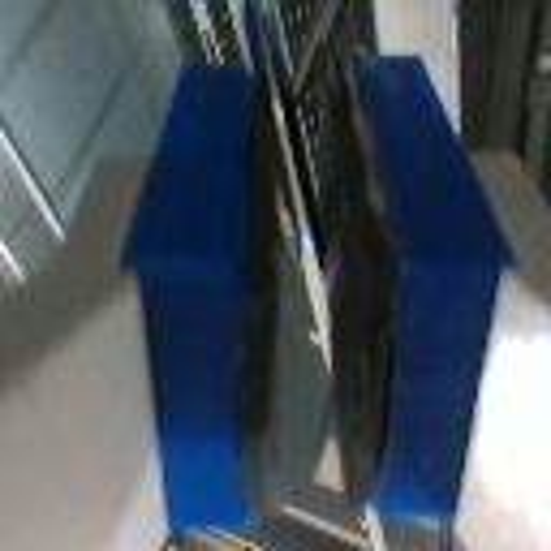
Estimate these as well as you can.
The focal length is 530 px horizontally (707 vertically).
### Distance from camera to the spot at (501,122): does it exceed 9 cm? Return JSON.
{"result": true}

